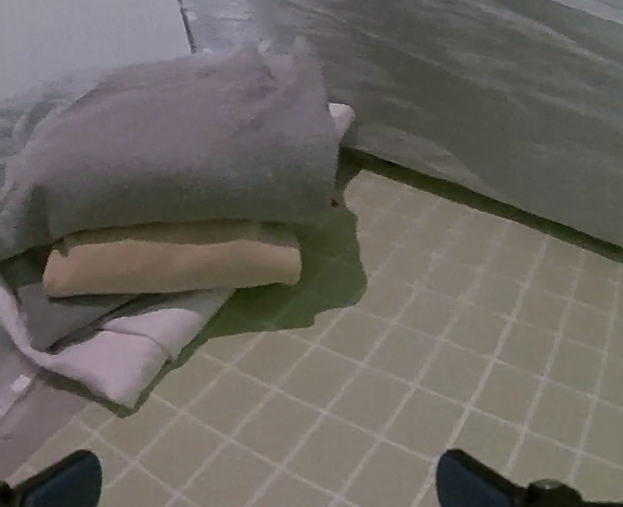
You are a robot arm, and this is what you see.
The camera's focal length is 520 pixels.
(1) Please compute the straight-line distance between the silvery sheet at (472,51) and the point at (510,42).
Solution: around 3.5 centimetres
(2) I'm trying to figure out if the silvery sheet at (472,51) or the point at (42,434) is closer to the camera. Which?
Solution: the point at (42,434)
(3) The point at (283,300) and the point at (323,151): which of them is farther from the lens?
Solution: the point at (283,300)
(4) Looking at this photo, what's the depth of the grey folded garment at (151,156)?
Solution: around 31.2 centimetres
